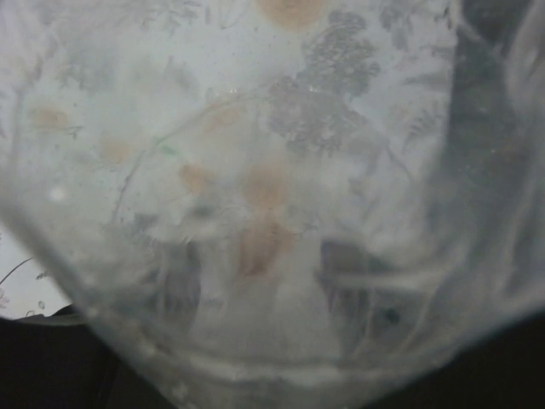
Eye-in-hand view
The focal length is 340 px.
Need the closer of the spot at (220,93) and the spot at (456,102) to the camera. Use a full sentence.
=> Comparing the spot at (220,93) with the spot at (456,102), the nearer to the camera is the spot at (220,93).
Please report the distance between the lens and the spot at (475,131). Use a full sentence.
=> From the lens, the spot at (475,131) is about 8.5 inches away.
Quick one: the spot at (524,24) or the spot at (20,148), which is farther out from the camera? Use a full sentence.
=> Of the two, the spot at (20,148) and the spot at (524,24), the farther is the spot at (524,24).
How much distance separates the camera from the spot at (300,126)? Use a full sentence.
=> From where the picture was taken, the spot at (300,126) is about 7.5 inches away.
